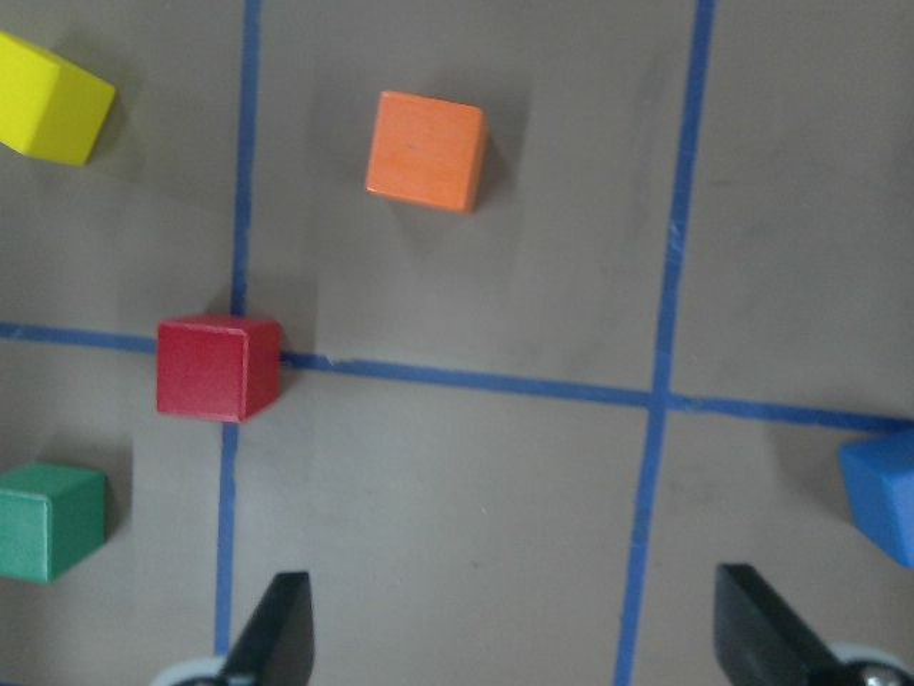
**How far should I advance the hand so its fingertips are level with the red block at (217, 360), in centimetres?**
That'd be 18.5 centimetres.

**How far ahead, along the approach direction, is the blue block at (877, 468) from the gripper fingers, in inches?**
Approximately 6.5 inches.

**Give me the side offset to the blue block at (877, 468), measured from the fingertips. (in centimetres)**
Estimate: 19.5 centimetres to the right.

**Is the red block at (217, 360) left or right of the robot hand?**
From what I can see, left.

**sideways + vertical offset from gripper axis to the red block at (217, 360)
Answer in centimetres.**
It's 13.8 centimetres to the left and 3.2 centimetres up in the gripper's frame.

